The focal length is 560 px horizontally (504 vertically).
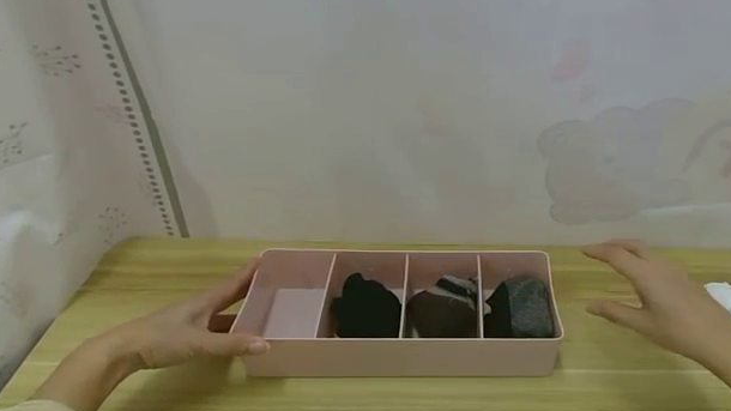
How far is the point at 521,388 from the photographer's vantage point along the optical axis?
50.1 cm

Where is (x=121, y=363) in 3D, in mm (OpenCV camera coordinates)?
(-172, 127, 450)

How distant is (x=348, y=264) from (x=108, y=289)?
249 millimetres

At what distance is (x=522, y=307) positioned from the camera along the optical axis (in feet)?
1.674

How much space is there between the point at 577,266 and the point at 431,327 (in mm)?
214

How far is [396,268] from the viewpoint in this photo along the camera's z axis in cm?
58.0

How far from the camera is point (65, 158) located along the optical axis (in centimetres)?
58.4

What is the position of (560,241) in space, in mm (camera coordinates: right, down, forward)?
(229, 48, 633)

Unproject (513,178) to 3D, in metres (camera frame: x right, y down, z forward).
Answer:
(0.154, -0.031, 0.569)

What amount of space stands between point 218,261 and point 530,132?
1.221ft

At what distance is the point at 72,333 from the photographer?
58.9 centimetres

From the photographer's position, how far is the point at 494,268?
0.576m

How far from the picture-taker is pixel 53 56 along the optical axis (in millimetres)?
546

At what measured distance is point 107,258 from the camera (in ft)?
2.318

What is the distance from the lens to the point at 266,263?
617mm
